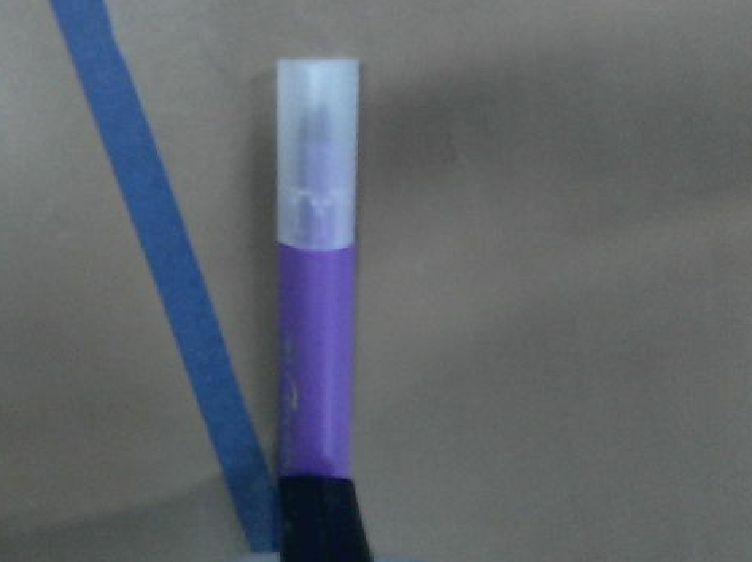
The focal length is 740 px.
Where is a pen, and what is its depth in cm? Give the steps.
Location: (317, 89)
Edges: (310, 474), (318, 60)
Apparent span = sqrt((318 - 310)^2 + (474 - 60)^2) = 414 px
True span: about 8.6 cm
Depth = focal length * true span / apparent span = 740 * 8.6 / 414 = 15.4 cm
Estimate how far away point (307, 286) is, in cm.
14.8
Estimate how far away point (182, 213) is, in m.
0.153
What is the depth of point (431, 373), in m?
0.161
